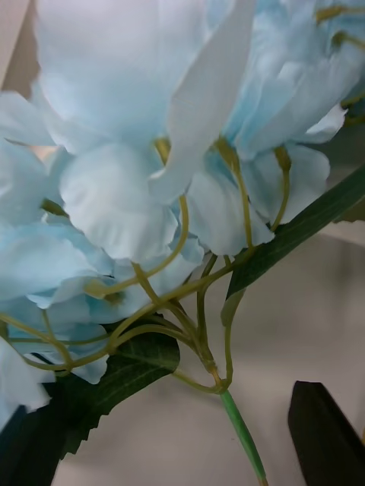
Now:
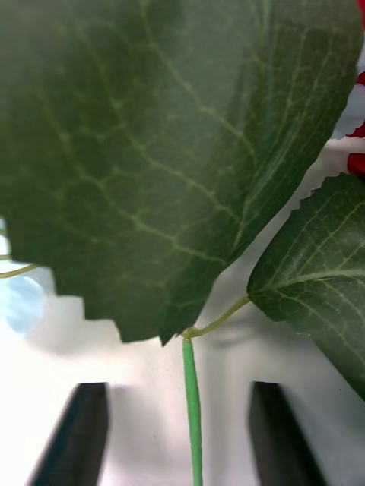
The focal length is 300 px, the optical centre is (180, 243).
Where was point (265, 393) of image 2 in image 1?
on the gripper
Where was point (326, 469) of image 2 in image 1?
out of view
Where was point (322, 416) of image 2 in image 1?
out of view
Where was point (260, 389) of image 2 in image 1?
on the gripper
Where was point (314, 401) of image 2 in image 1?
out of view
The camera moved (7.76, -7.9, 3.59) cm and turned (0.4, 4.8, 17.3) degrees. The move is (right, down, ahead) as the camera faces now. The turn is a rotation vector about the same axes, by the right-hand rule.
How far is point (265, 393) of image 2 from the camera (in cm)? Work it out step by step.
Match in image 1: it moves with the camera, so can't triangulate
Depth ≈ 9.2 cm
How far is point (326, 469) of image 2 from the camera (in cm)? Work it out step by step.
Match in image 1: out of view, so can't triangulate
Depth ≈ 10.2 cm
